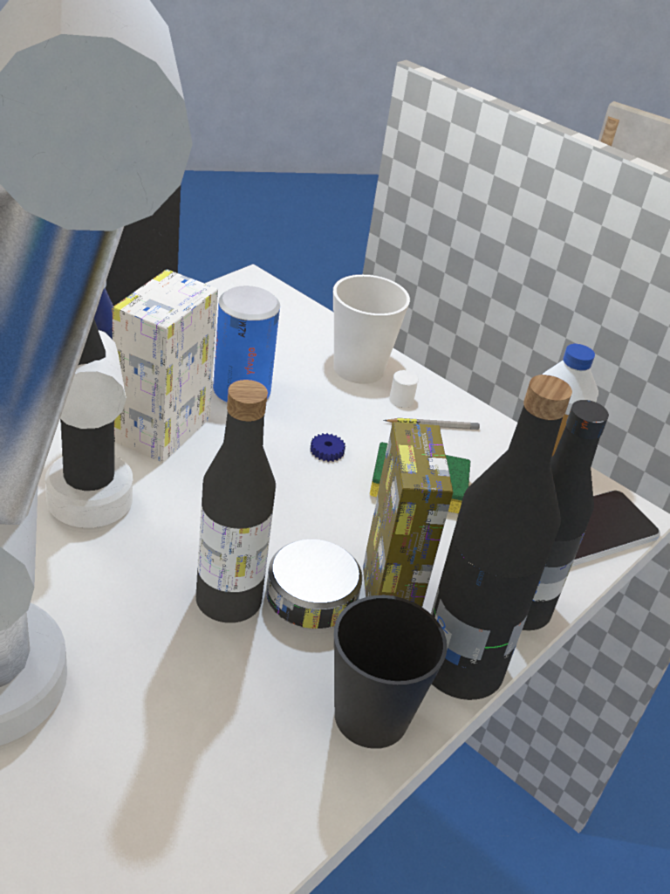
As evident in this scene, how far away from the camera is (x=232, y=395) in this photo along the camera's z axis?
30.40 inches

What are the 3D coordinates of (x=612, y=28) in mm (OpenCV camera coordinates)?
(1018, -1532, 3744)

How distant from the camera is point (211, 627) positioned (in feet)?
2.931

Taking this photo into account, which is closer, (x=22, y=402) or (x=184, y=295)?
(x=22, y=402)

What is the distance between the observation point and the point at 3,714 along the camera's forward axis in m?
0.759

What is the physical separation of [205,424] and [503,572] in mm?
449

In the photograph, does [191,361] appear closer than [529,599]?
No

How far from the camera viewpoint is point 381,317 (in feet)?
3.729

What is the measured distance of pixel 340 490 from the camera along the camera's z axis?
105.6 cm

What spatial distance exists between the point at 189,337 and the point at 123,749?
0.401 m

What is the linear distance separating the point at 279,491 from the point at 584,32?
3.253 m

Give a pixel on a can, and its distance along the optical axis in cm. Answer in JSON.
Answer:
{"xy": [312, 583], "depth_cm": 90.1}

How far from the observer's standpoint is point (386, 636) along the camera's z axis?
83.1 centimetres

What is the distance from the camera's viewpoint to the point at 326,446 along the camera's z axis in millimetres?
1092

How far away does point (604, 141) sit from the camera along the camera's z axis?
2.353m

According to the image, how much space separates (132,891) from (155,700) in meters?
0.159

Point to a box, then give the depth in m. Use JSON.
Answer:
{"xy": [408, 513], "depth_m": 0.816}

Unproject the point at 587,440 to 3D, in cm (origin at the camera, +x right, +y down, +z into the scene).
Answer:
(20.2, -0.5, 81.7)

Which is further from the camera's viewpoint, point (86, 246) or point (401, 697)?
point (401, 697)
